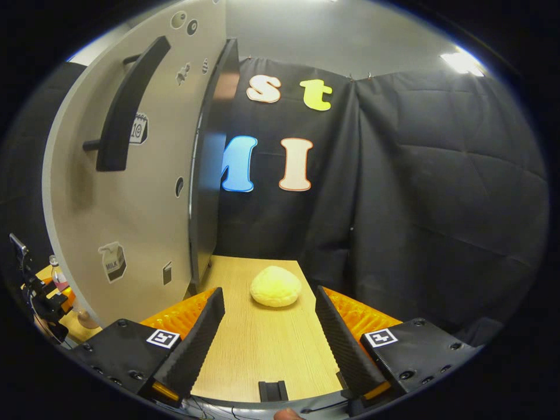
How far does the camera sit from the spot at pixel (331, 241)? [millimetres] Answer: 931 millimeters
What's the depth to the spot at pixel (238, 136)? [millimetres] Answer: 782 millimeters
Find the distance between the spot at pixel (268, 293) and the spot at pixel (375, 288). [millimetres] Answer: 577 millimeters
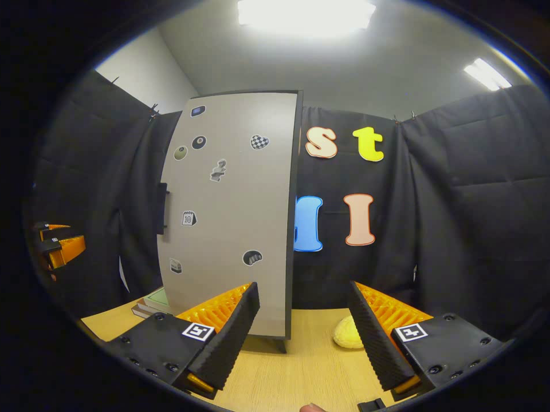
How far does the camera sit from the spot at pixel (255, 270)? [millimetres] Answer: 343 millimeters
What's the depth to the spot at pixel (416, 289)? [millimetres] Answer: 642 millimeters
Find the distance between the spot at pixel (255, 270) and the spot at pixel (412, 268). [millimetres] Answer: 871 millimeters
